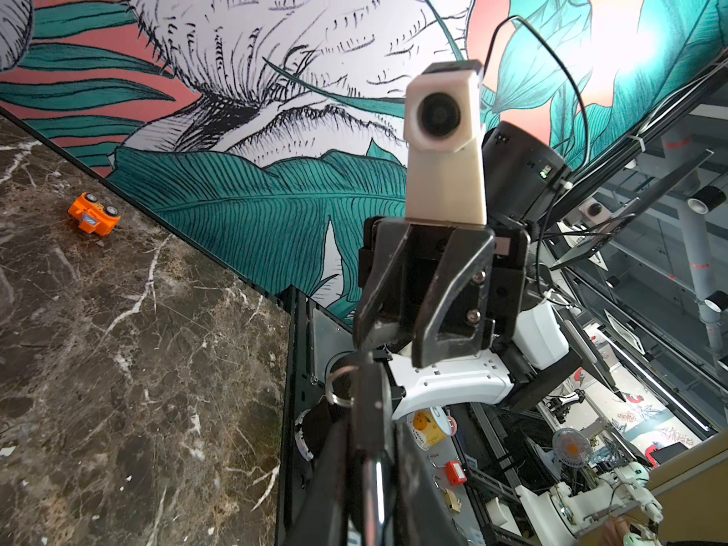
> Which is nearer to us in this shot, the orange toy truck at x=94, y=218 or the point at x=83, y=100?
the orange toy truck at x=94, y=218
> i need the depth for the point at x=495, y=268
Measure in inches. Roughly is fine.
7 inches
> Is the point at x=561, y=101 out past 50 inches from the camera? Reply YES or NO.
NO
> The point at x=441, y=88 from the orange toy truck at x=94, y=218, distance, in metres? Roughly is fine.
0.41 metres
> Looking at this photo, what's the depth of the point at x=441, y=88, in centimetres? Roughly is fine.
15 centimetres
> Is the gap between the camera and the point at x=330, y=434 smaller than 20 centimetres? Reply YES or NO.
YES
